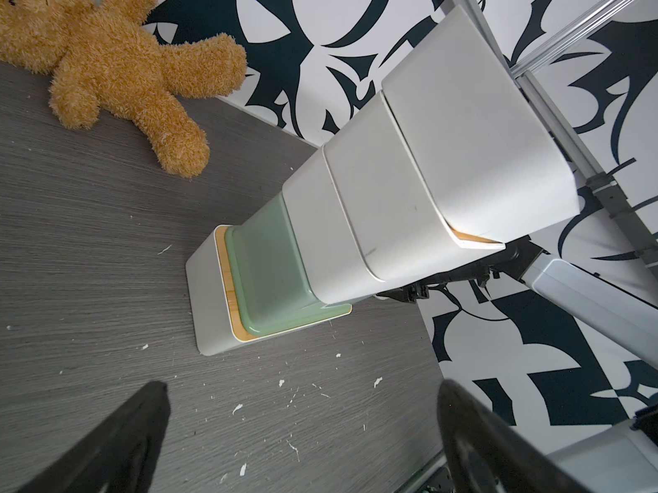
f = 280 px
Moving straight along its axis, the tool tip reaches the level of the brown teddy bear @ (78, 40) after 33.8 cm.
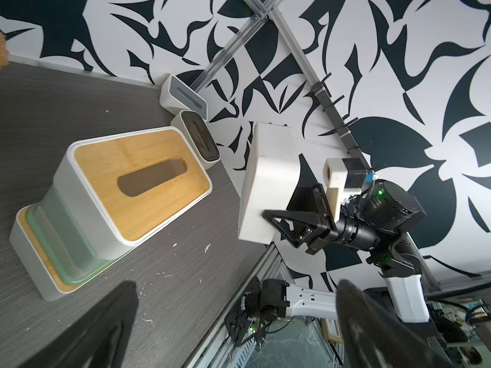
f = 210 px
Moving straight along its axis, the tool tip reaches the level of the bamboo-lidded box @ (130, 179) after 15.9 cm.
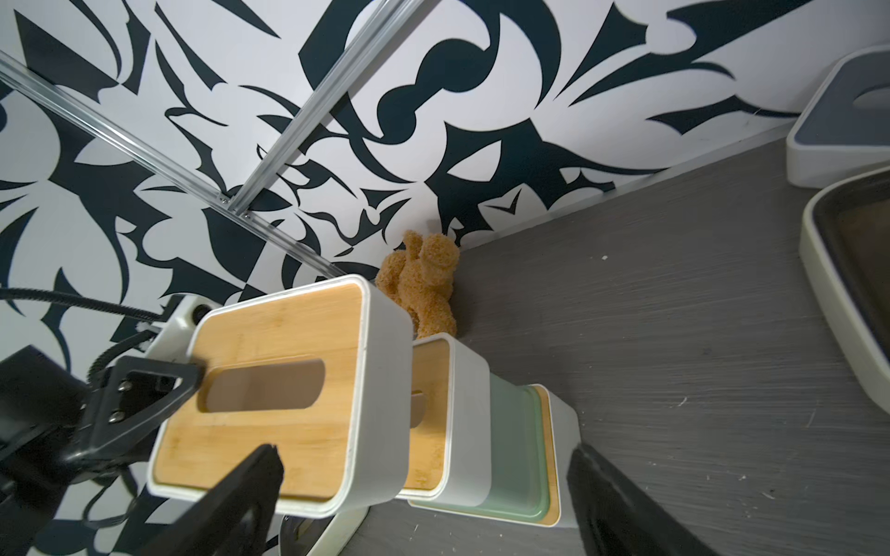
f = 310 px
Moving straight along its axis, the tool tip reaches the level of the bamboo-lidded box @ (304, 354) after 9.3 cm.
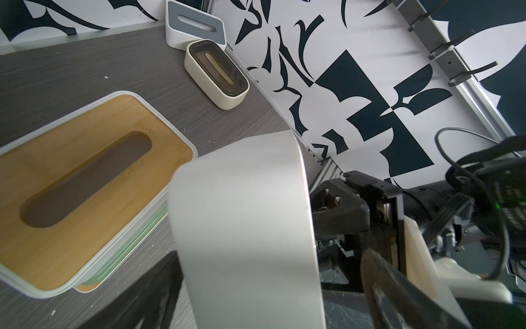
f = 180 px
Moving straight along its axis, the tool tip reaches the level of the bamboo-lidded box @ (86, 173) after 9.8 cm.
